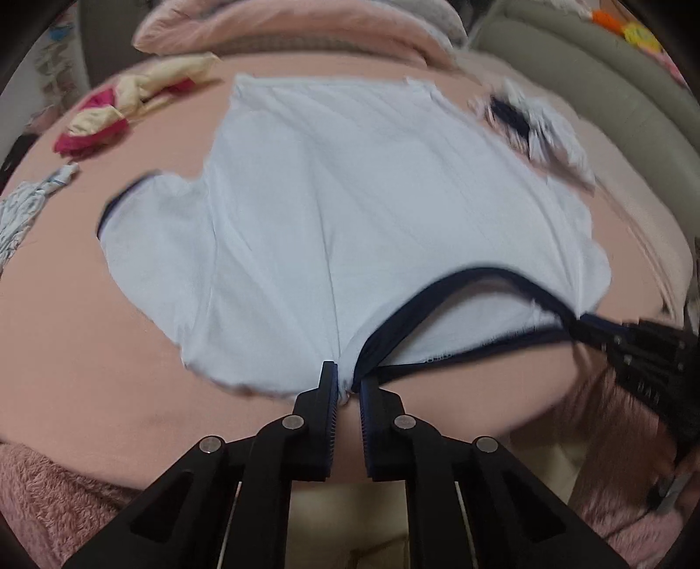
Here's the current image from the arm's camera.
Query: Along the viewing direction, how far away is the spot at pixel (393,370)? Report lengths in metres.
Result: 0.141 metres or so.
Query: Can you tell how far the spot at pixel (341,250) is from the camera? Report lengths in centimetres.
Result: About 17.5 centimetres from the camera.
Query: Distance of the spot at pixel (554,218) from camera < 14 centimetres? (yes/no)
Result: No
